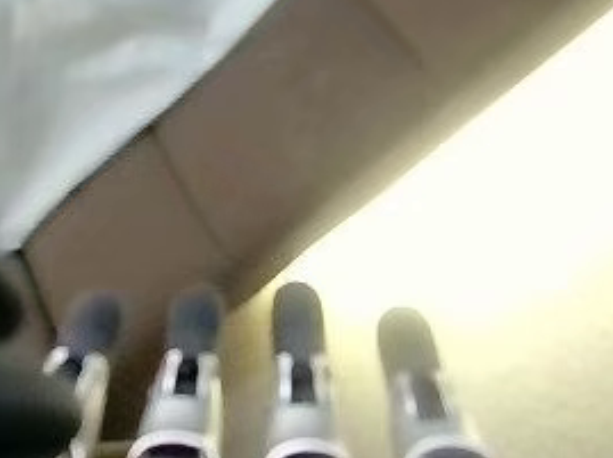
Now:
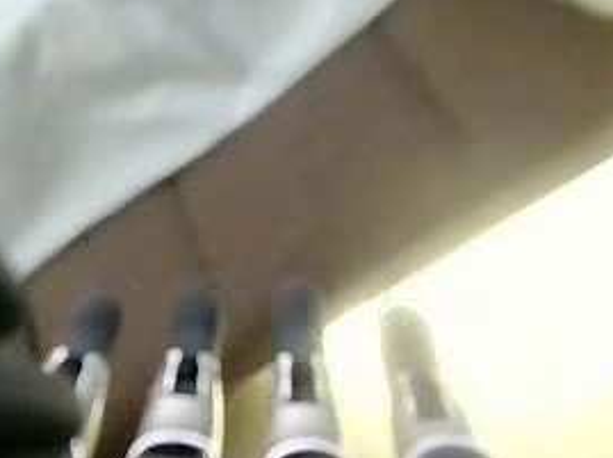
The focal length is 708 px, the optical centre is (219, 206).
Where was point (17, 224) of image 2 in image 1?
[8, 188]
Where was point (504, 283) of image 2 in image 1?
[466, 190]
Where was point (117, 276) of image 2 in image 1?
[110, 223]
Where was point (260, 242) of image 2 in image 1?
[241, 174]
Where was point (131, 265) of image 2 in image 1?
[122, 211]
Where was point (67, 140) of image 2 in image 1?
[48, 99]
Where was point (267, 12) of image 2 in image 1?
out of view
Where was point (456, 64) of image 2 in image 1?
out of view
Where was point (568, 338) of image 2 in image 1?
[528, 233]
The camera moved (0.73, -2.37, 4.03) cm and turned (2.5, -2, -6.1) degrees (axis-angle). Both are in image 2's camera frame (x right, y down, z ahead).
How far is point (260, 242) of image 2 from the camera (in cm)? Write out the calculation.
Same point in image 1: (241, 174)
Lens distortion: small
Corrected for the turn = (241, 174) rotated by (-2.5, 2, 6.1) degrees = (267, 209)
Shift in y = 209 - 242 = -33 px
Pixels from centre = 209 - 206 = 3 px
Depth = (focal length · move down - pixels from centre · move ahead) / shift = (708 · (-2.37) - 3 · 4.03) / (-33) = (-1677.96 - 12.09) / (-33) = -1690.05 / (-33) = 51.2 cm
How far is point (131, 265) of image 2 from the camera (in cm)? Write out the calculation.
Same point in image 1: (122, 211)
Lens distortion: small
Corrected for the turn = (122, 211) rotated by (-2.5, 2, 6.1) degrees = (145, 233)
Shift in y = 233 - 265 = -32 px
Pixels from centre = 233 - 206 = 27 px
Depth = (focal length · move down - pixels from centre · move ahead) / shift = (708 · (-2.37) - 27 · 4.03) / (-32) = (-1677.96 - 108.81) / (-32) = -1786.77 / (-32) = 55.8 cm
